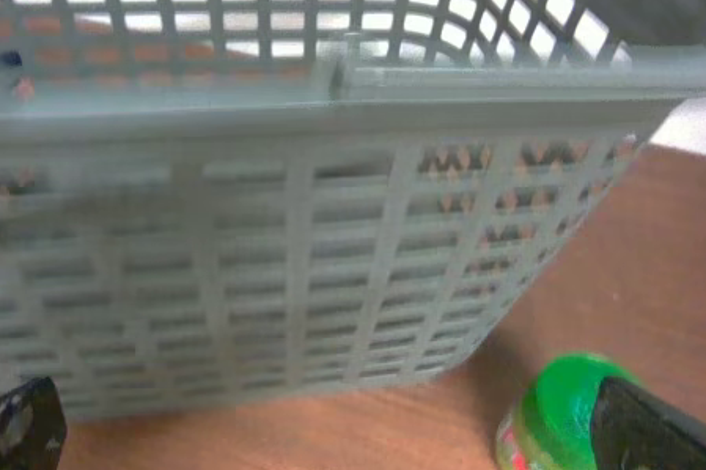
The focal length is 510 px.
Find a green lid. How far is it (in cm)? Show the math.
Pixel: (558, 404)
Edge pixels: (553, 459), (590, 354)
Span in the image = sqrt((590 - 553)^2 + (459 - 354)^2) = 111 px
Actual span ≈ 6.4 cm
Depth = focal length * actual span / span in the image = 510 * 6.4 / 111 = 29.4 cm
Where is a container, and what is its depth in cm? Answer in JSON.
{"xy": [321, 132], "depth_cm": 15.5}
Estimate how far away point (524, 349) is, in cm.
39.5
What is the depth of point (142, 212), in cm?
17.1
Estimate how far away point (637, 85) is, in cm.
14.2
